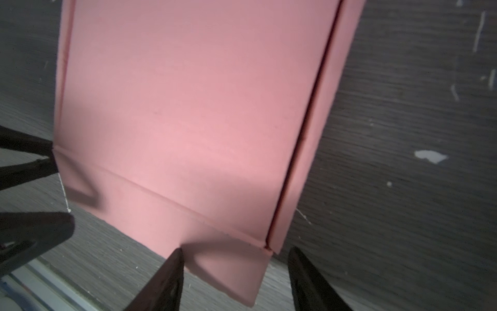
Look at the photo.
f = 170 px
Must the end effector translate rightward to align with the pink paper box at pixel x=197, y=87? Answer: no
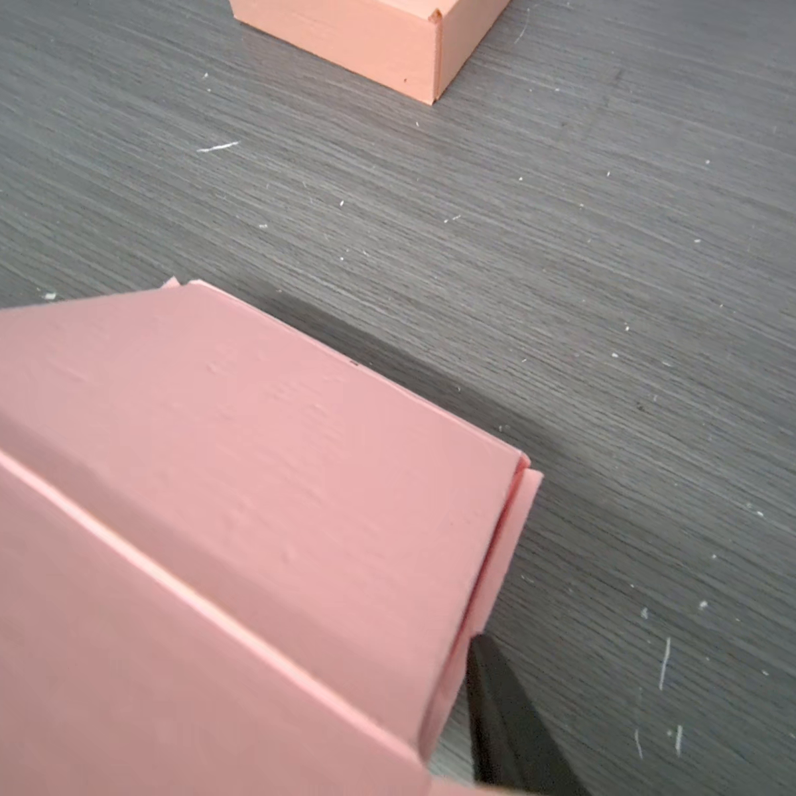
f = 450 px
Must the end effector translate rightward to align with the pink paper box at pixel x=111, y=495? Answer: no
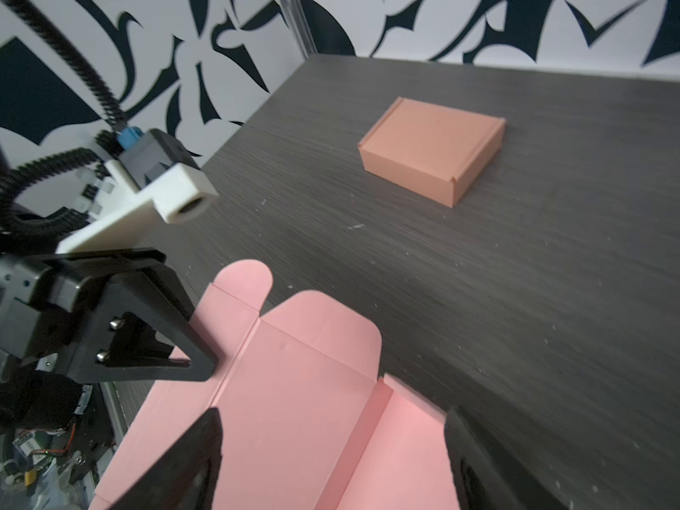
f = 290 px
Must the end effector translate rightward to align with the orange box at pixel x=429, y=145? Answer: yes
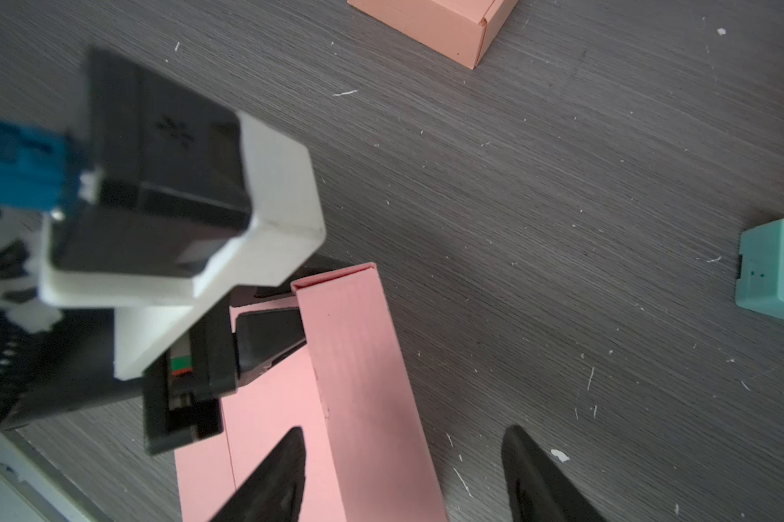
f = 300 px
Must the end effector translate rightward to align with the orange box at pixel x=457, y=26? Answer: yes
